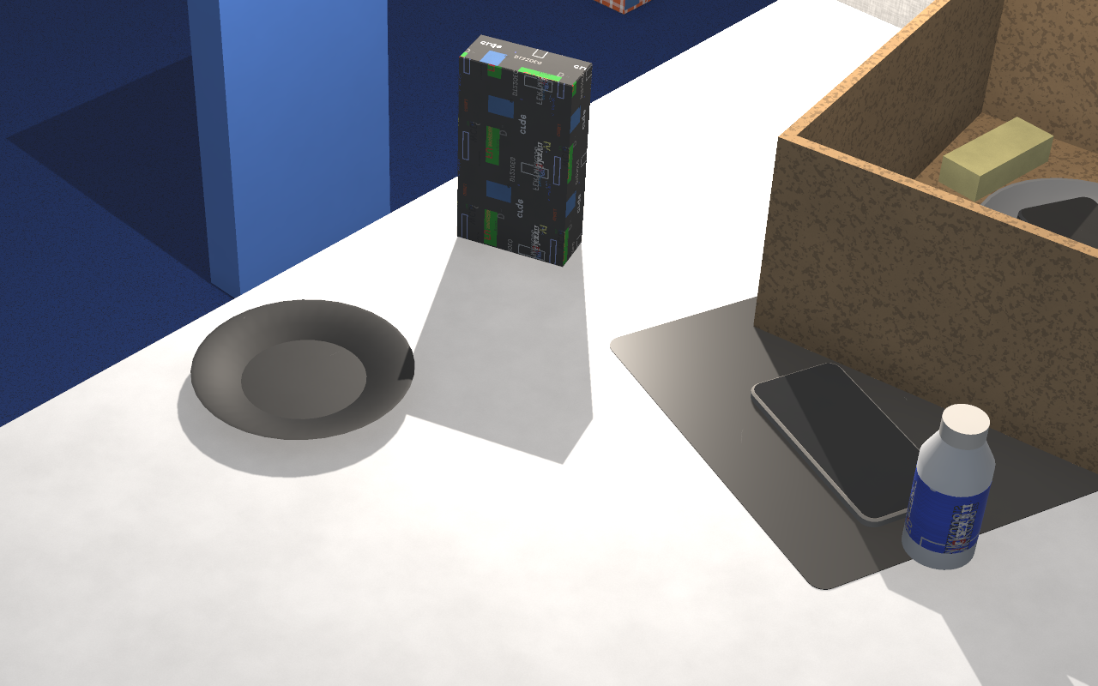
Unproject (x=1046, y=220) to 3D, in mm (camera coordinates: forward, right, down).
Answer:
(1543, 390, -96)

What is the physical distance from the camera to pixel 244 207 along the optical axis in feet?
8.731

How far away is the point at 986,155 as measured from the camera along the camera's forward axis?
164.6 cm

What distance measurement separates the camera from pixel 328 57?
2651 mm

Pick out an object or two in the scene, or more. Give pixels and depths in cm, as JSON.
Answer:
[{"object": "phone", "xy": [843, 440], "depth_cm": 138.5}, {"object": "block", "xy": [995, 159], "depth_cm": 164.3}]

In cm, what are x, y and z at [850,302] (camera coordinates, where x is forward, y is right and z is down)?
(143.0, 21.9, -3.0)

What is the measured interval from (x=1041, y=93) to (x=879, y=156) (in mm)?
227

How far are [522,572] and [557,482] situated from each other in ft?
0.297

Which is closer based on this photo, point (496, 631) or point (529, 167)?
point (496, 631)

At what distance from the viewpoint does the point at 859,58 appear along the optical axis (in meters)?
1.823

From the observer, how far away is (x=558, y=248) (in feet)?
5.048

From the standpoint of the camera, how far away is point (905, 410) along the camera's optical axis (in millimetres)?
1426

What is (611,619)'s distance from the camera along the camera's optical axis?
1.253 meters

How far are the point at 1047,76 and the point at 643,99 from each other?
0.350 meters

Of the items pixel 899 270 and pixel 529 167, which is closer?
pixel 899 270

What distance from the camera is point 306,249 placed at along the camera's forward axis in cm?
279.9

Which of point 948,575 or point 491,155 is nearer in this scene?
point 948,575

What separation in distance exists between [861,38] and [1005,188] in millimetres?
311
